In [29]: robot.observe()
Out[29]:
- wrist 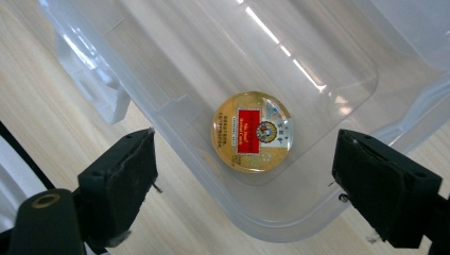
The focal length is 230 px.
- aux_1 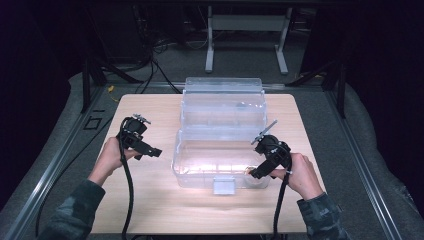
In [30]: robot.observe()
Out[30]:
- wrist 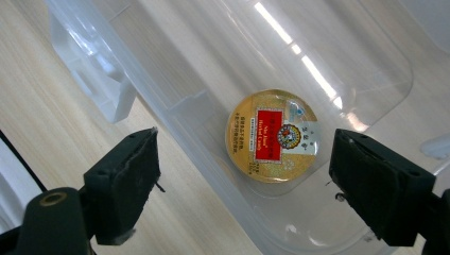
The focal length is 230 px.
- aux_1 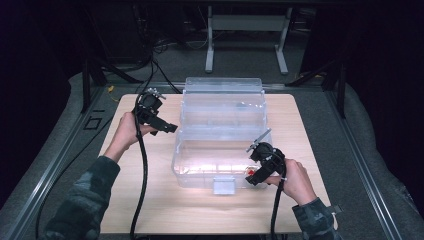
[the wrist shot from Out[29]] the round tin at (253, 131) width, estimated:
6.7 centimetres
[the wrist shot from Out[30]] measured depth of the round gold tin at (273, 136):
17.1 centimetres
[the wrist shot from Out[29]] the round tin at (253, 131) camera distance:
19.5 centimetres
